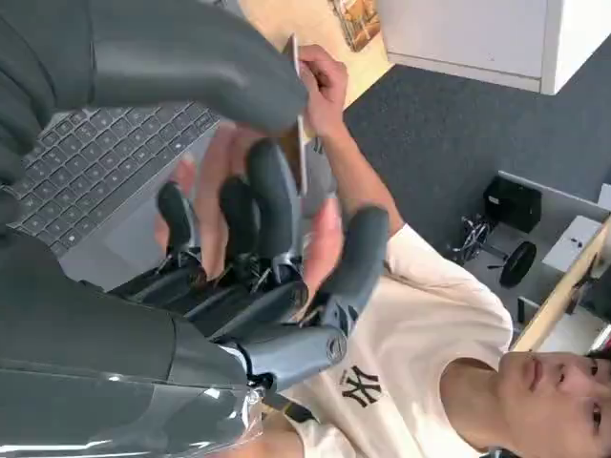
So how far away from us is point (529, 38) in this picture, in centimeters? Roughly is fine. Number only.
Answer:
45
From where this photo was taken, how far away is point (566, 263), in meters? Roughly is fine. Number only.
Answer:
2.81
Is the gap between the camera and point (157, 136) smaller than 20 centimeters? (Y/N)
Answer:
N
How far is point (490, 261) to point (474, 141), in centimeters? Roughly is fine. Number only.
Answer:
111
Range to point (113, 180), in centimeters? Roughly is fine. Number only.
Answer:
46
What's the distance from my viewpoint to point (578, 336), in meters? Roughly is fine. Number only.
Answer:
3.09
